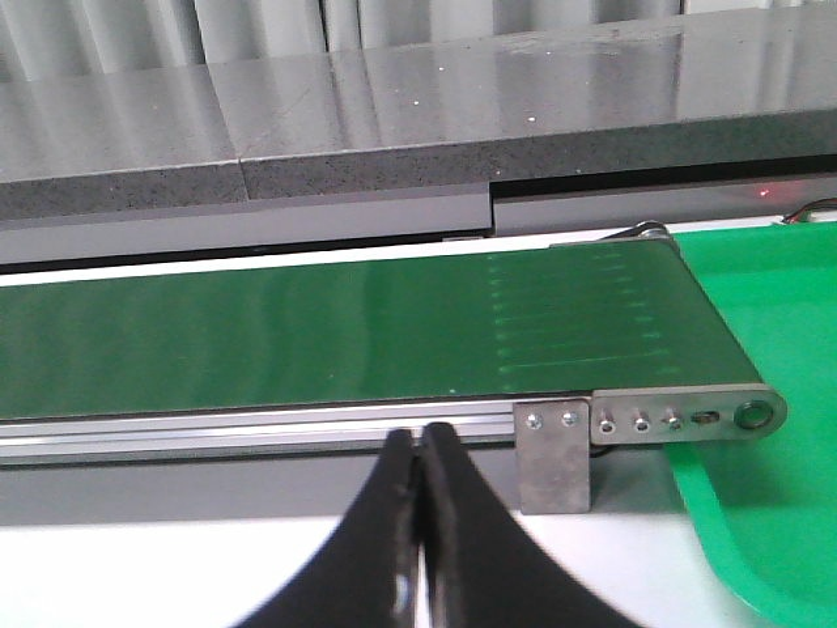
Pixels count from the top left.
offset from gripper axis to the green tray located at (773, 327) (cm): 23 to the right; 10 down
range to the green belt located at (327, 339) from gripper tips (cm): 24
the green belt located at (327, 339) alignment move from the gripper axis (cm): 5 to the left; 7 down
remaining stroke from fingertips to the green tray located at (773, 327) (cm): 30
